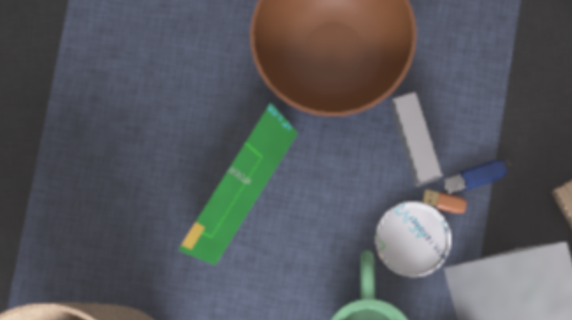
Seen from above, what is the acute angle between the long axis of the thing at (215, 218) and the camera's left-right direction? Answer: Approximately 58 degrees.
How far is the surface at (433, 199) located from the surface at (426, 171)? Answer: Approximately 36 mm.
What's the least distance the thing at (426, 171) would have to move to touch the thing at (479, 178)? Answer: Approximately 5 mm.
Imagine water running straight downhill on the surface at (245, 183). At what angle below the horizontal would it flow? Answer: Approximately 73 degrees.
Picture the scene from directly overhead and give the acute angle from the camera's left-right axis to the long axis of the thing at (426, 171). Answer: Approximately 74 degrees.
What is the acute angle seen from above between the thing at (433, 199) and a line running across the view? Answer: Approximately 14 degrees.
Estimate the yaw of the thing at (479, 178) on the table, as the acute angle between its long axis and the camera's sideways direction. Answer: Approximately 19 degrees.
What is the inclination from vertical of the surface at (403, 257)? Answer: Approximately 90 degrees.
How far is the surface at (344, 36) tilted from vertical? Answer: Approximately 90 degrees.
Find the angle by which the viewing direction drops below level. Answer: Approximately 81 degrees.
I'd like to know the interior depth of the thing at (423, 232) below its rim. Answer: Approximately 9 mm.
